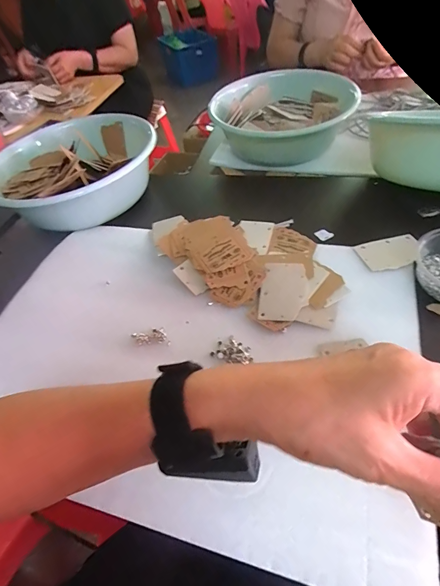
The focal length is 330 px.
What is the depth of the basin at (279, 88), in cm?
72.7
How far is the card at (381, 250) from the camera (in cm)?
44.1
